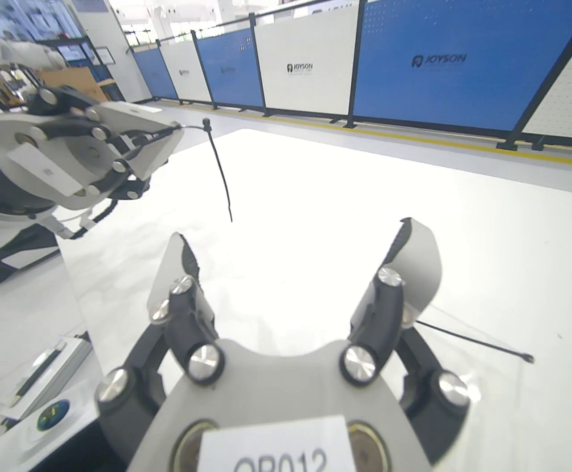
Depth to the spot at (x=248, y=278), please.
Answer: The scene depth at the spot at (x=248, y=278) is 256 mm.
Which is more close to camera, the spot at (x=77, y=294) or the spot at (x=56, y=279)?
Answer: Weighing the spot at (x=77, y=294) against the spot at (x=56, y=279) for camera distance, the nearer is the spot at (x=77, y=294).
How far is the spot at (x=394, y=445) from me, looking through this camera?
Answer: From the viewpoint of this photo, the spot at (x=394, y=445) is 43 mm away.
